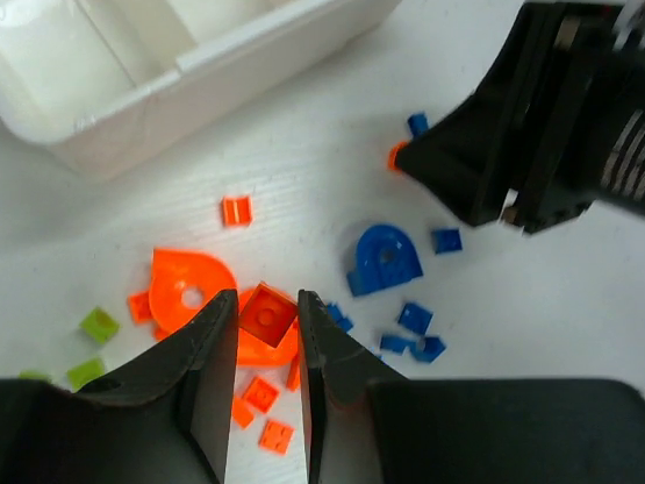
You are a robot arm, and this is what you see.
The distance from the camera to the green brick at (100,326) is 9in.
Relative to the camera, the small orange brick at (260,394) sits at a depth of 10in.
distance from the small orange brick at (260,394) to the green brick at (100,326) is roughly 4in
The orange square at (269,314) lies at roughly 6in from the camera.
